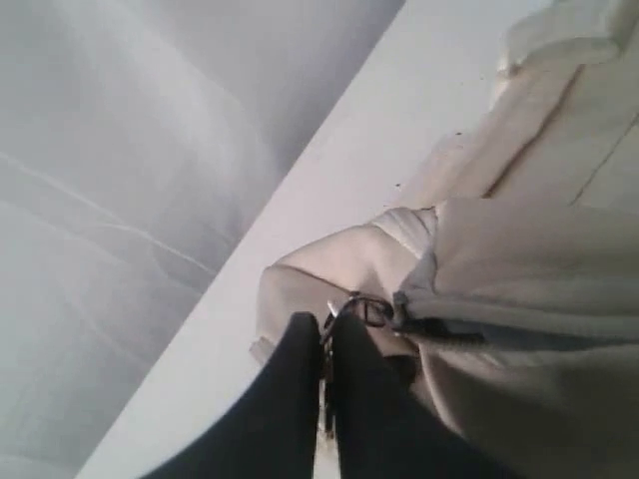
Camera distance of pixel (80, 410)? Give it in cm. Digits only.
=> 64.4
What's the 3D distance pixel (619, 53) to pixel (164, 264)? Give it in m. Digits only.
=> 0.564
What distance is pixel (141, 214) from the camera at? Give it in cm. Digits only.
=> 63.1
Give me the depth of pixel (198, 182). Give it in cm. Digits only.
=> 67.9
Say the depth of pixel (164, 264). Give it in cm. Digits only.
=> 67.5
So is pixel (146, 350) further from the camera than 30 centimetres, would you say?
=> Yes
